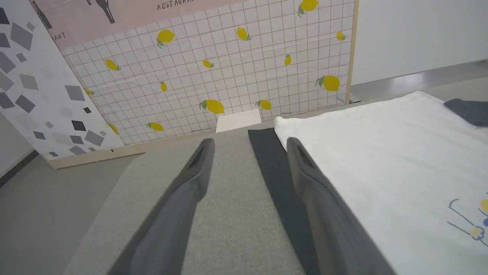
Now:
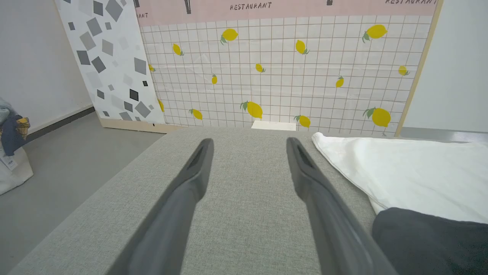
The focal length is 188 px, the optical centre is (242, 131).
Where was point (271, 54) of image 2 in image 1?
[215, 47]
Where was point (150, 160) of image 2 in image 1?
[122, 205]
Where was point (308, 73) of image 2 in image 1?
[256, 59]
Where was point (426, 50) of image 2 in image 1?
[356, 13]
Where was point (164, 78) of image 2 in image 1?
[107, 99]
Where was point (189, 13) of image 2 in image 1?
[113, 22]
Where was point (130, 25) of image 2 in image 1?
[48, 51]
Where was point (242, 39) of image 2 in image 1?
[181, 38]
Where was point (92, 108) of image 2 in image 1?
[34, 152]
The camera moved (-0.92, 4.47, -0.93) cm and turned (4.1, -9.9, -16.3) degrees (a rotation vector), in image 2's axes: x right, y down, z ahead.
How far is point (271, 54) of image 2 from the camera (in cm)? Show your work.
In image 1: (215, 47)
Lens distortion: small
Corrected for the turn = (215, 47) rotated by (-4.1, 9.9, 16.3) degrees = (270, 63)
Disparity in y = 63 - 54 = 9 px, too small to triangulate
Estimated depth: about 85.9 cm
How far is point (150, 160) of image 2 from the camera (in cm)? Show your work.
In image 1: (122, 205)
Lens distortion: small
Corrected for the turn = (122, 205) rotated by (-4.1, 9.9, 16.3) degrees = (145, 183)
Disparity in y = 183 - 160 = 23 px
Pixels from centre = 183 - 131 = 52 px
Depth = (focal length * move down - pixels from centre * move ahead) / disparity = (188 * 4.47 - 52 * (-0.93)) / 23 = (840.36 - (-48.36)) / 23 = 888.72 / 23 = 38.6 cm
